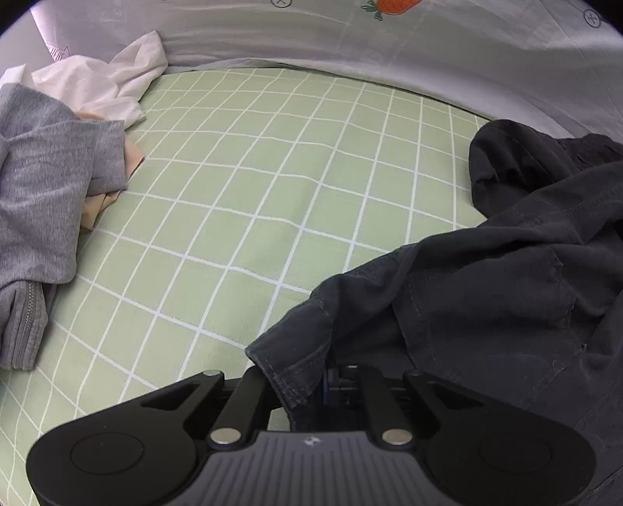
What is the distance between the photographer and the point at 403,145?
0.826ft

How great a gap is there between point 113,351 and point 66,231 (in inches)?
4.17

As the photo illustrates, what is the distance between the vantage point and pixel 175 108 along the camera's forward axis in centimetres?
29.0

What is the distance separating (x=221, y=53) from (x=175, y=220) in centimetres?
31.6

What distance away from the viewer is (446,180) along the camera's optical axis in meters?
0.23

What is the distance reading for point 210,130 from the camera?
0.27 metres

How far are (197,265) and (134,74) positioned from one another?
36.8 cm

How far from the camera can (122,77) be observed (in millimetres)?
283

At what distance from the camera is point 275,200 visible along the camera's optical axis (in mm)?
223

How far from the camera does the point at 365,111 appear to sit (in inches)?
10.81

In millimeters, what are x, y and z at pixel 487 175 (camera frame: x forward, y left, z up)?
(229, -169, 102)

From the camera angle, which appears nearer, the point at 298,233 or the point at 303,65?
the point at 298,233

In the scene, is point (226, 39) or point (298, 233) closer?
point (298, 233)

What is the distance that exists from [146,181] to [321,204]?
17.2 centimetres

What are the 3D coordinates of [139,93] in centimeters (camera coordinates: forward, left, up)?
(29.9, 24.5, 26.9)

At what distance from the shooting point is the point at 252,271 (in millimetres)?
197
